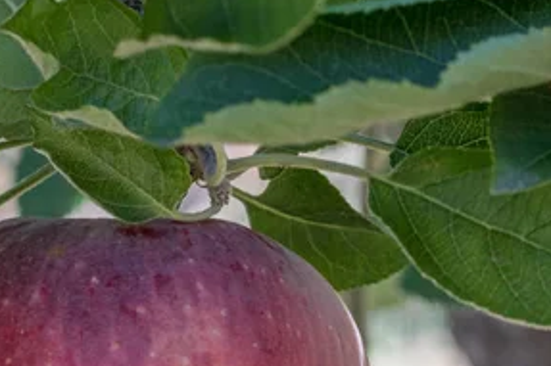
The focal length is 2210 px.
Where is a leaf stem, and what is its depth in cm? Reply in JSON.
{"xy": [294, 161], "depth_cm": 35.9}
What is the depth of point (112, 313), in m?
0.349
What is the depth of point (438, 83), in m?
0.287
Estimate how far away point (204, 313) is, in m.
0.351
